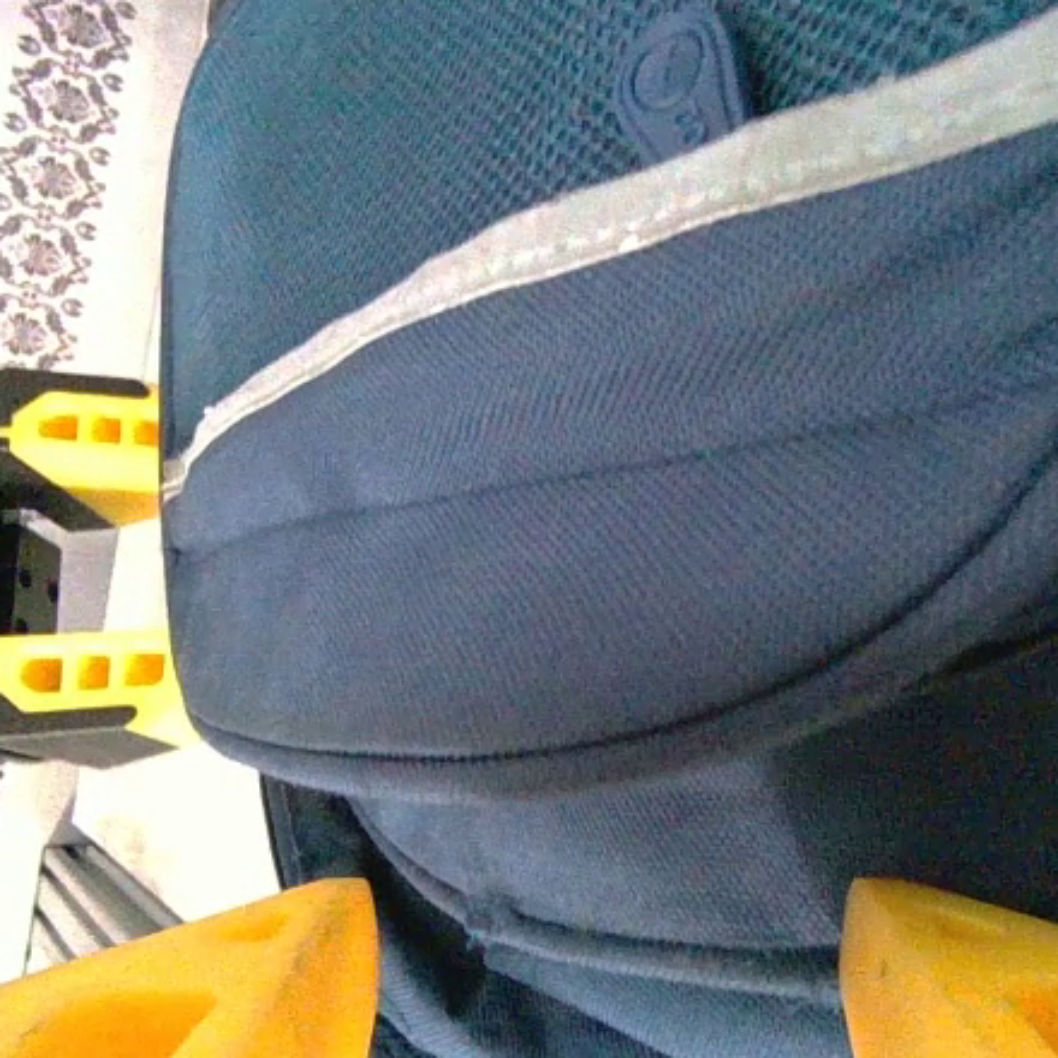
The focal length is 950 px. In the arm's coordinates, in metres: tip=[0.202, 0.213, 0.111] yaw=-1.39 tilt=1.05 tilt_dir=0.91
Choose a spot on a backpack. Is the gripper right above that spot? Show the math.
Backpack: at (768, 436)
Where the gripper would land: (727, 913)
Error right in the image ≈ 0.023 m
Error up in the image ≈ 0.044 m
Image right, in the arm's axes = (cos(yaw), sin(yaw)) = (cos(-1.39), sin(-1.39)) = (0.180, -0.984)
Image up, in the arm's axes = (-sin(yaw), cos(yaw)) = (0.984, 0.180)
Move = error right × image right + error up × image up = 0.023 × (0.180, -0.984) + 0.044 × (0.984, 0.180) = (0.047, -0.015) m
Target = tip + move = (0.202, 0.213) + (0.047, -0.015) = (0.249, 0.198) m
Distance to move = √(0.047² + (-0.015)²) = 0.049 m
Lined up (within 0.02 m)? 0.049 ≥ 0.02, so no
